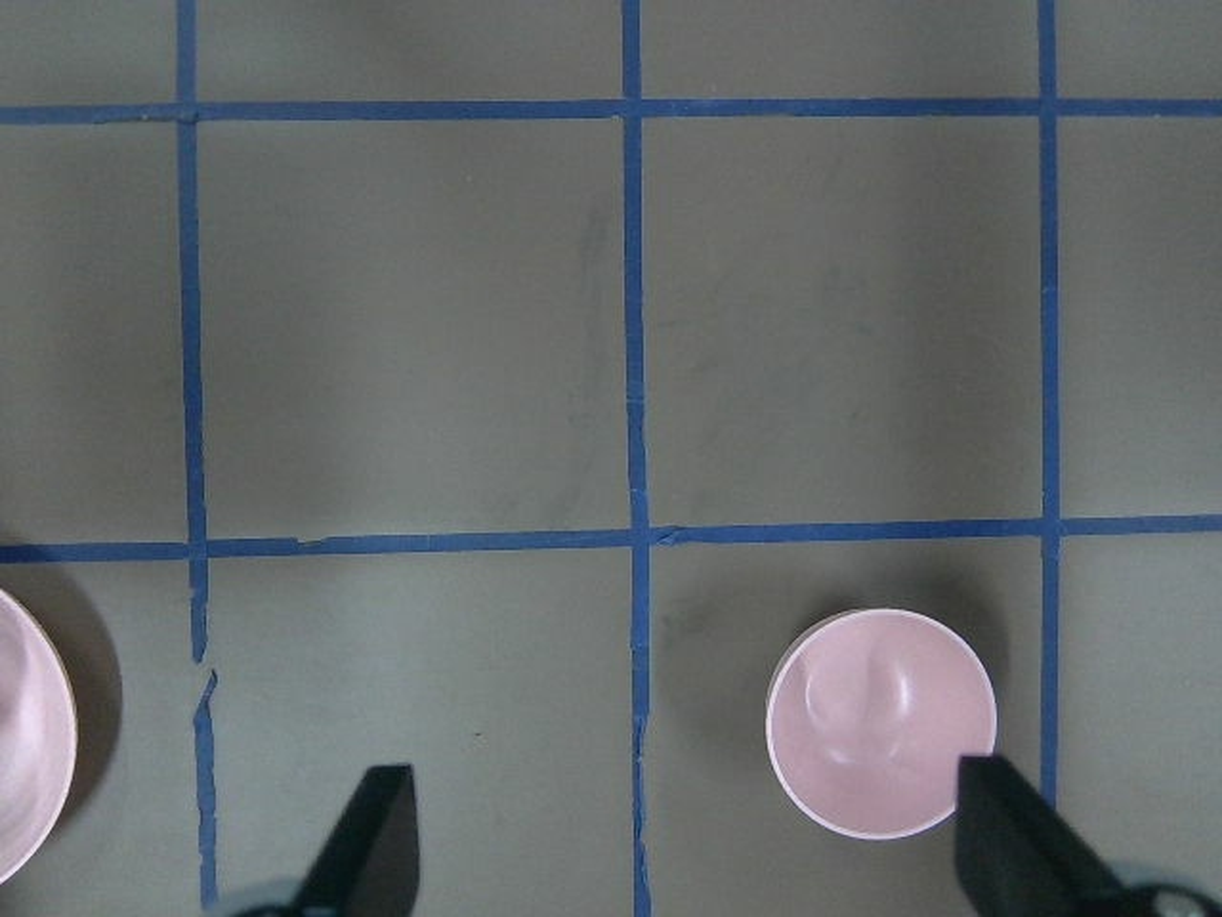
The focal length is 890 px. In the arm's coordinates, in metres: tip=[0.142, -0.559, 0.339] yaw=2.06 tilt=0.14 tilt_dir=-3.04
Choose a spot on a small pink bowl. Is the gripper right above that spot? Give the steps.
Small pink bowl: pixel (879, 723)
Where the gripper would land: (611, 579)
Error right in the picture ≈ 0.149 m
Error up in the picture ≈ -0.085 m
Picture right, in the arm's axes = (cos(yaw), sin(yaw)) = (cos(2.06), sin(2.06)) = (-0.470, 0.883)
Picture up, in the arm's axes = (-sin(yaw), cos(yaw)) = (-0.883, -0.470)
Move = error right × picture right + error up × picture up = 0.149 × (-0.470, 0.883) + (-0.085) × (-0.883, -0.470) = (0.005, 0.172) m
New position = tip + move = (0.142, -0.559) + (0.005, 0.172) = (0.147, -0.387) m
Length of the move = √(0.005² + 0.172²) = 0.172 m
Lined up (within 0.02 m)? 0.172 ≥ 0.02, so no
